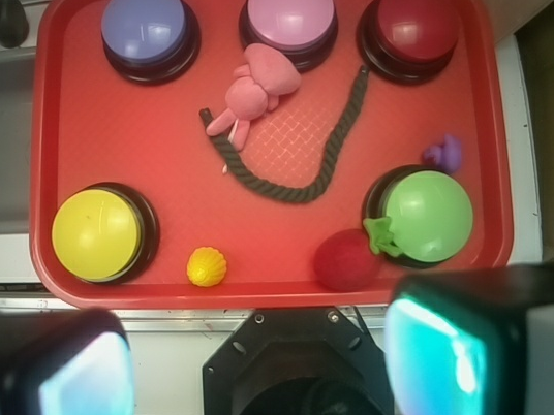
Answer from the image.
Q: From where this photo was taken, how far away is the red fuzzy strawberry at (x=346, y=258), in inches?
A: 10.1 inches
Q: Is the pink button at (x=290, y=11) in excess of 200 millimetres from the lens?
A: Yes
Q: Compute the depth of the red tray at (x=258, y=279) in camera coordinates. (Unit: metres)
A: 0.285 metres
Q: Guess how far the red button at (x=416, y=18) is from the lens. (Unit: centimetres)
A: 27.1 centimetres
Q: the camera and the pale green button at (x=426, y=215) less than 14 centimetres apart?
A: No
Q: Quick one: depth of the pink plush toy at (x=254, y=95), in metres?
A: 0.269 metres
